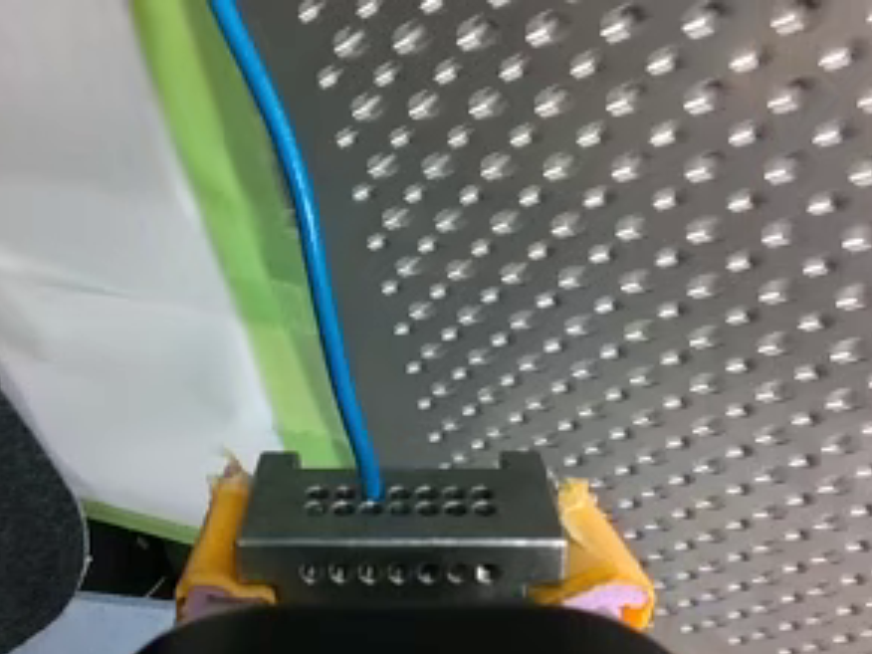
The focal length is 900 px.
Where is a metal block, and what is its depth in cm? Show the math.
Position in the image: (455, 542)
Opposite edges: (243, 528), (559, 528)
Apparent span = 559 − 243 = 316 px
Physical span ≈ 4.0 cm
Distance = focal length × physical span ÷ apparent span = 900 × 4.0 ÷ 316 = 11.4 cm
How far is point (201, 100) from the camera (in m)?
0.305
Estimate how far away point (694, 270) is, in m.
0.267
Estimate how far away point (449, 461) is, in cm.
38.9
